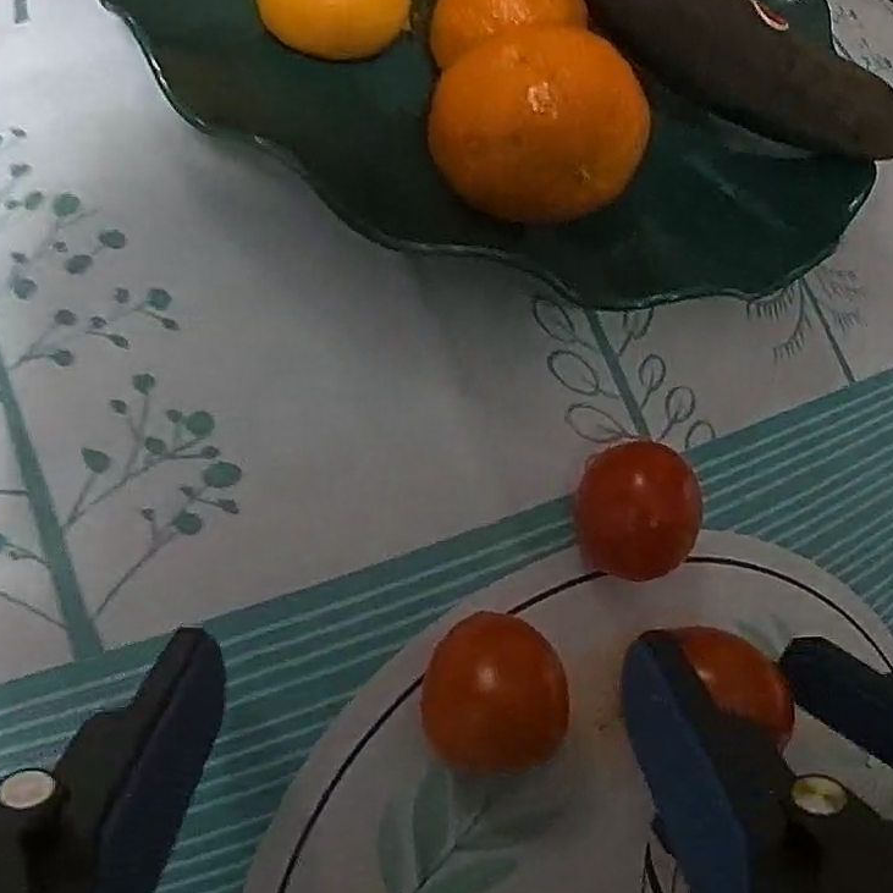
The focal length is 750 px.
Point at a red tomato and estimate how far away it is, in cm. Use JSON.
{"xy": [495, 681], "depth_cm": 12.2}
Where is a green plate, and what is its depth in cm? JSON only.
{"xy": [720, 211], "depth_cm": 18.0}
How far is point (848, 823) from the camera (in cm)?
6.8
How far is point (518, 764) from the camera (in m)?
0.124
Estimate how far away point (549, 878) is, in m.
0.137
